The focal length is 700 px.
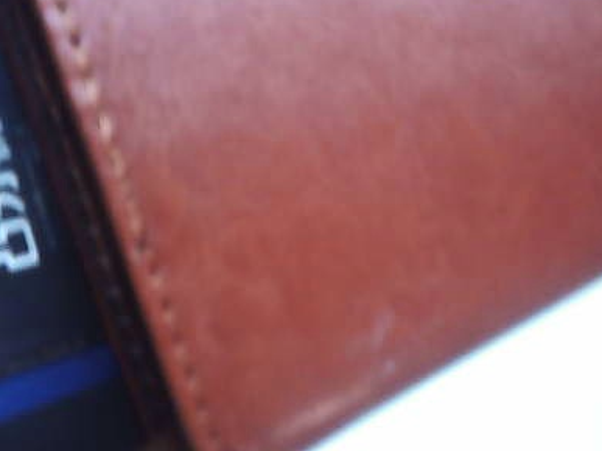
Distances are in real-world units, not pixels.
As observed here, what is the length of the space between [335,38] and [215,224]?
0.100 feet

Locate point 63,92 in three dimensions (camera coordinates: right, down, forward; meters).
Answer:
(-0.028, -0.015, 0.083)

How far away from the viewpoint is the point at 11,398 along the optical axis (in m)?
0.089

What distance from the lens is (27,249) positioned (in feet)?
0.297

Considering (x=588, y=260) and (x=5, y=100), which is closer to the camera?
(x=5, y=100)

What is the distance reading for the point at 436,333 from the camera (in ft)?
0.318

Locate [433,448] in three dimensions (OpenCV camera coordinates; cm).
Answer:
(2.9, 4.9, 15.3)

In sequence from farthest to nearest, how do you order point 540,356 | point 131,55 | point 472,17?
point 540,356 → point 472,17 → point 131,55

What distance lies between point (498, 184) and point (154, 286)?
2.07 inches

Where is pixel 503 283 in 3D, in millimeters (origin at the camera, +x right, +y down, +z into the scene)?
(30, 9, 103)

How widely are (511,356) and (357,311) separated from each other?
88mm

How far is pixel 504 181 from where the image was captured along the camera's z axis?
10.4 centimetres

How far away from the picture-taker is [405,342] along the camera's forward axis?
9.5cm

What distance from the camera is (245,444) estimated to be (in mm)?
85

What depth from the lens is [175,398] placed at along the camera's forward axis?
0.272ft

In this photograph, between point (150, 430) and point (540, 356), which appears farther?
point (540, 356)

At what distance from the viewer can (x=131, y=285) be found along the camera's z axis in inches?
3.29

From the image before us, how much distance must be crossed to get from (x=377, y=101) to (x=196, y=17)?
0.086 ft

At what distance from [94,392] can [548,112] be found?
0.256 feet

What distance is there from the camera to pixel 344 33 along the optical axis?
95mm

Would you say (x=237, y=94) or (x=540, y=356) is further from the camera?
(x=540, y=356)

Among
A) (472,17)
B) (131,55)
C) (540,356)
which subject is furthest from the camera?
(540,356)

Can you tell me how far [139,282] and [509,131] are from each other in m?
0.059
